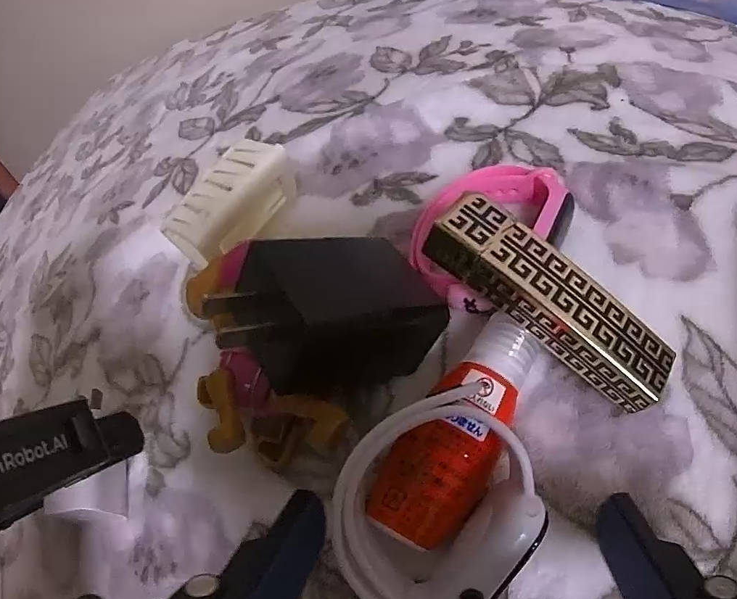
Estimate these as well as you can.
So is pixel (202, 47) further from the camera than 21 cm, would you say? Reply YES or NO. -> YES
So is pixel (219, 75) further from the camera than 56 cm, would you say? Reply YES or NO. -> NO
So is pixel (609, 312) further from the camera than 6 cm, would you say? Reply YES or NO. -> YES
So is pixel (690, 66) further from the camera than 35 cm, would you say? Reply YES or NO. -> NO
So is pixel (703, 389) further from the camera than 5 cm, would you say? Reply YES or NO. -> YES
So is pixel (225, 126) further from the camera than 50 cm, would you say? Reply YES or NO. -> NO
